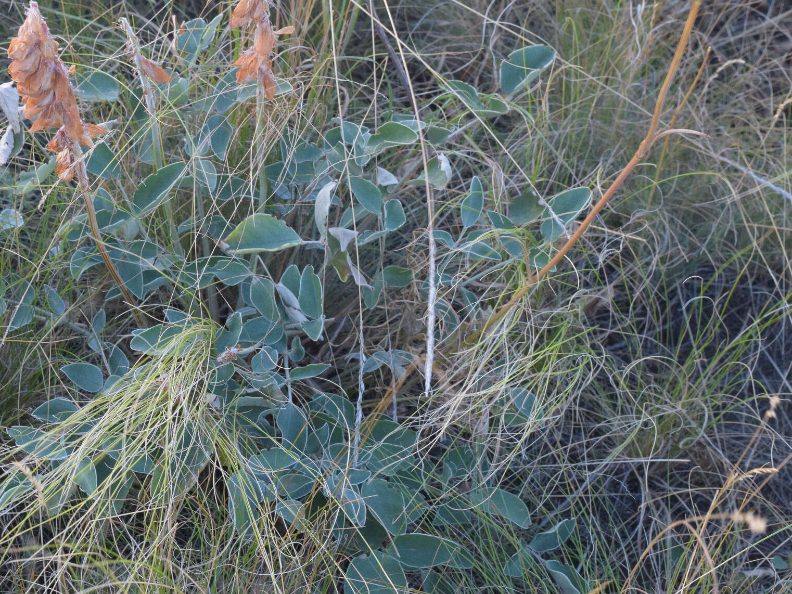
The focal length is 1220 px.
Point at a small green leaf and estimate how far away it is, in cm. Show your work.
Position in the image: (428, 552)
Edge pixels: (388, 547), (469, 559)
Size in the image = √((469 - 388)² + (559 - 547)²) = 82 px
Physical size ≈ 4.6 cm
Depth = focal length × physical size / size in the image = 1220 × 4.6 / 82 = 68.4 cm
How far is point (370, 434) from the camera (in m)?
0.708
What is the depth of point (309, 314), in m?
0.691
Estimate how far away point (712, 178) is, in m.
0.918
